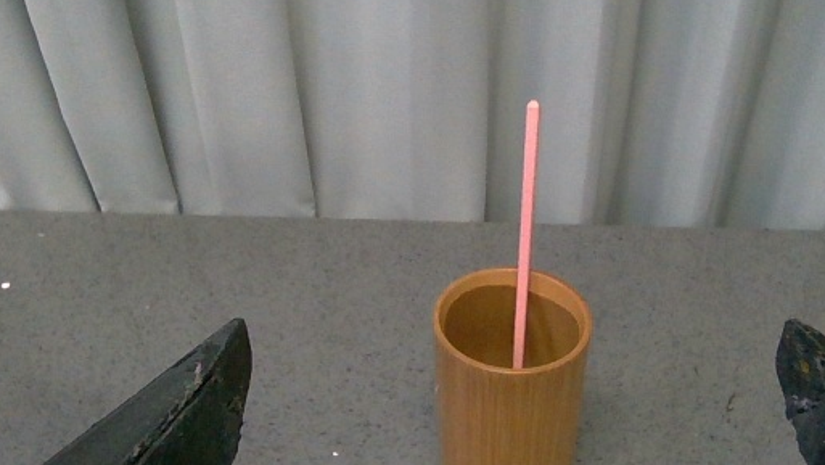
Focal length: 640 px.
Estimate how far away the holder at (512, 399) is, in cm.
33.6
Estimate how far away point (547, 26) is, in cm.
56.4
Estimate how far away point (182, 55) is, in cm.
57.5
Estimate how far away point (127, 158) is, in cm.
61.3
